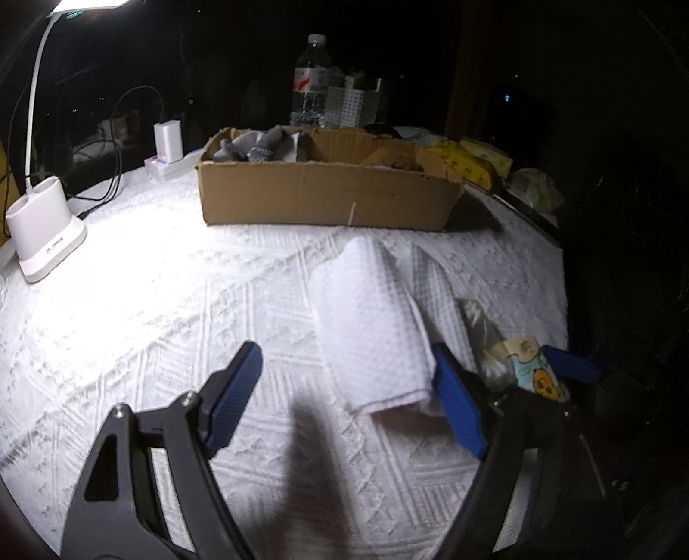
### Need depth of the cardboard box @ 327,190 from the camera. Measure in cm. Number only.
22.4

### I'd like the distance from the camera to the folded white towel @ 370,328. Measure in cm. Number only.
12.2

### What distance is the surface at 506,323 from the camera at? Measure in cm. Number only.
20.0

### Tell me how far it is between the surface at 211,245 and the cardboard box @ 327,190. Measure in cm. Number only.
11.5

